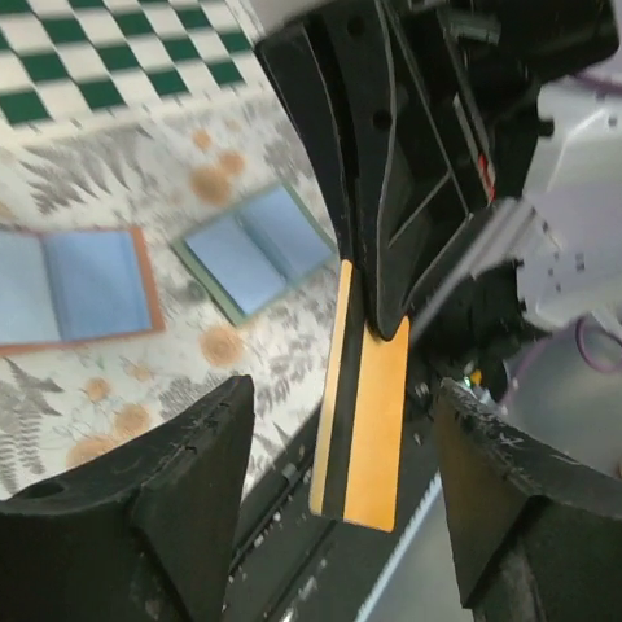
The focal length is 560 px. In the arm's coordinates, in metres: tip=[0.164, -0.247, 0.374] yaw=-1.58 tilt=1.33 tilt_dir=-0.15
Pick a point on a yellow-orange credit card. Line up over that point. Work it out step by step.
Yellow-orange credit card: pixel (355, 469)
Spot straight below the gripper: (110, 499)
Error right in the image ≈ 0.025 m
Error up in the image ≈ -0.016 m, ignoring height (the point only appears above the landing spot because of the viewpoint)
Image right, in the arm's axes = (cos(yaw), sin(yaw)) = (cos(-1.58), sin(-1.58)) = (-0.009, -1.000)
Image up, in the arm's axes = (-sin(yaw), cos(yaw)) = (1.000, -0.009)
Move = error right · image right + error up · image up = 0.025 · (-0.009, -1.000) + (-0.016) · (1.000, -0.009) = (-0.016, -0.025) m
Target = tip + move = (0.164, -0.247) + (-0.016, -0.025) = (0.148, -0.272) m
Distance to move = √((-0.016)² + (-0.025)²) = 0.030 m
Lined up already (within 0.02 m)? 0.030 ≥ 0.02, so no
